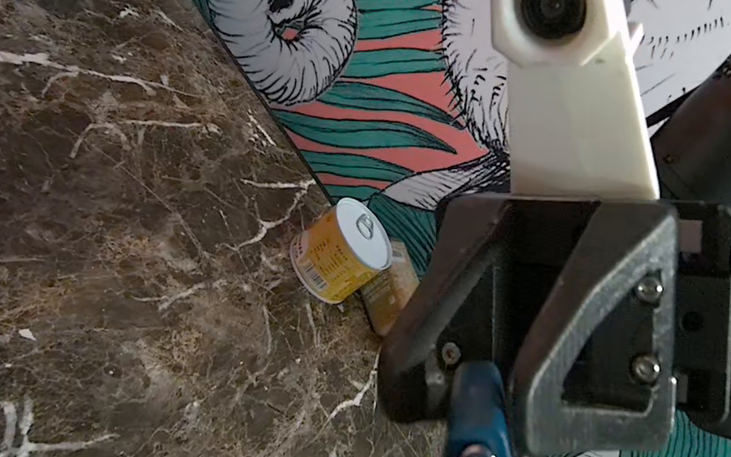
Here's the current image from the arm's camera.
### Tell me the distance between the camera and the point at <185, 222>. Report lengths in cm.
49.2

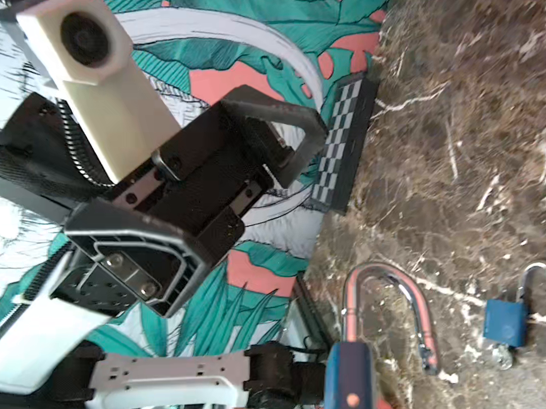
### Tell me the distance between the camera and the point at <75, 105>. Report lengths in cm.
19.7

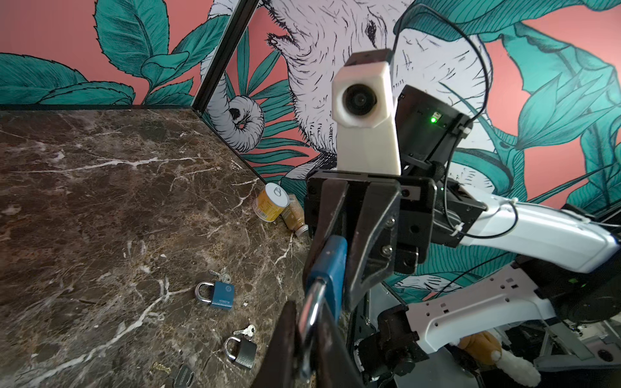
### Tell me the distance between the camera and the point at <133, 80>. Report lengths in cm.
51.9

